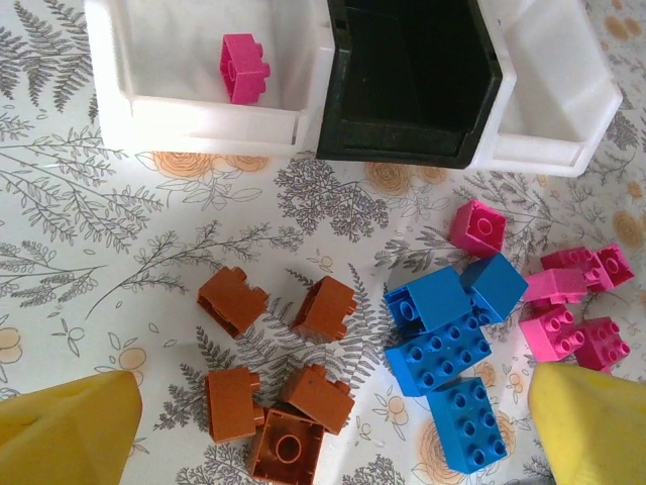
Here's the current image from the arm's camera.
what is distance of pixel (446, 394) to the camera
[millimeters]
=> I'd estimate 237 mm.
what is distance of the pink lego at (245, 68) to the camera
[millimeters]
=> I'd estimate 251 mm.
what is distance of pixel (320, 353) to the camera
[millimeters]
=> I'd estimate 239 mm.
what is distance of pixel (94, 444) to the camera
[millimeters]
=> I'd estimate 78 mm.
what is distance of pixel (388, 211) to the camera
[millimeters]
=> I'd estimate 290 mm.
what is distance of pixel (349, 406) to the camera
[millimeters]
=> I'd estimate 203 mm.
